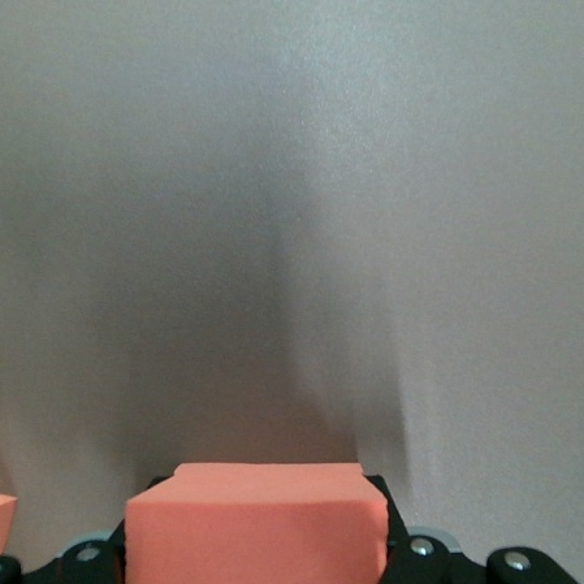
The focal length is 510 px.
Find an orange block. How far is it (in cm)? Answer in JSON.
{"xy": [234, 543], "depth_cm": 11.1}
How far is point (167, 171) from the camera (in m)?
0.189
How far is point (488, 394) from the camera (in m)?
0.181
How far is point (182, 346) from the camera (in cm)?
17.9
